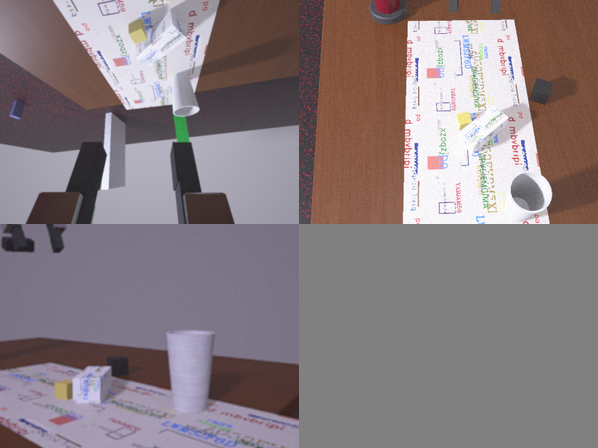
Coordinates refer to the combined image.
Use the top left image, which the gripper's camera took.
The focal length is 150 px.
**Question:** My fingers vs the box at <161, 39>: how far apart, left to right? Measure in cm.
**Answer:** Right by 2.9 cm.

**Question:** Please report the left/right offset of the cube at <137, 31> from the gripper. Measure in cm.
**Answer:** Left by 1.3 cm.

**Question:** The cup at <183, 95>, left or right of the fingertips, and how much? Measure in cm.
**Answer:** Right by 9.4 cm.

